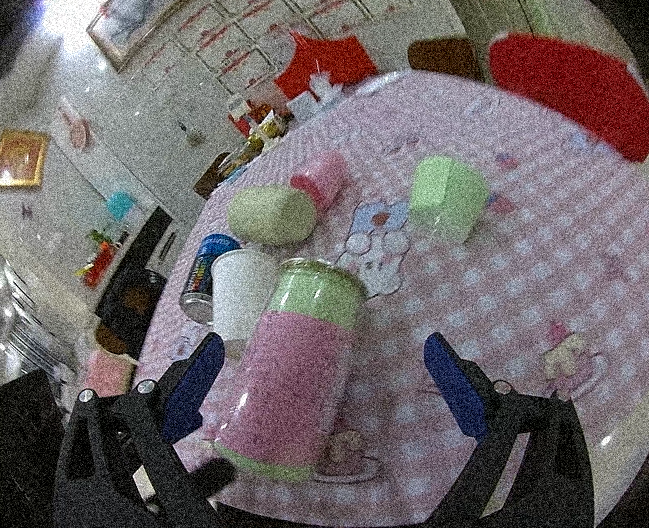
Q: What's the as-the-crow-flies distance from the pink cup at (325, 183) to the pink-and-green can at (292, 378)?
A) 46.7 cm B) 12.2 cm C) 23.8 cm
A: C) 23.8 cm
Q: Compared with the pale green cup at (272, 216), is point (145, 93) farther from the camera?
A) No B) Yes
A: B) Yes
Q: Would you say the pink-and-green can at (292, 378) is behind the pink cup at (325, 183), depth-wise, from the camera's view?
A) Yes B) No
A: B) No
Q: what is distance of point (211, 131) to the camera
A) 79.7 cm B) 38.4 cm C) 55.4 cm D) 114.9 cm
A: D) 114.9 cm
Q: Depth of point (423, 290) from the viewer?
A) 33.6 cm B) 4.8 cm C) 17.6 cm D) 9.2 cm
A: C) 17.6 cm
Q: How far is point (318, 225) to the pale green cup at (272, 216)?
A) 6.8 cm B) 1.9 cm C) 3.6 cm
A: A) 6.8 cm
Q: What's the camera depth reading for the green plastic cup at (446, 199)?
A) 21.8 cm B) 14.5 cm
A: B) 14.5 cm
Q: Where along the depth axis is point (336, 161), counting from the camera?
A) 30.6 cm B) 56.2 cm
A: A) 30.6 cm
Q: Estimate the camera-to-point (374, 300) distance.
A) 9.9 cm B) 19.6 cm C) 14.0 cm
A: B) 19.6 cm
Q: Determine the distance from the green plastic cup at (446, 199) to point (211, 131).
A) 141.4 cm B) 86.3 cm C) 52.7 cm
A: A) 141.4 cm
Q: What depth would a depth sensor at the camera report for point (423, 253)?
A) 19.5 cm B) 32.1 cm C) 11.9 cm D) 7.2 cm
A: A) 19.5 cm
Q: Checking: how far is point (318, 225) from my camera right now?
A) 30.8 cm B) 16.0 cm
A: A) 30.8 cm
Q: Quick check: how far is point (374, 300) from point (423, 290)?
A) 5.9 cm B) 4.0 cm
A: B) 4.0 cm
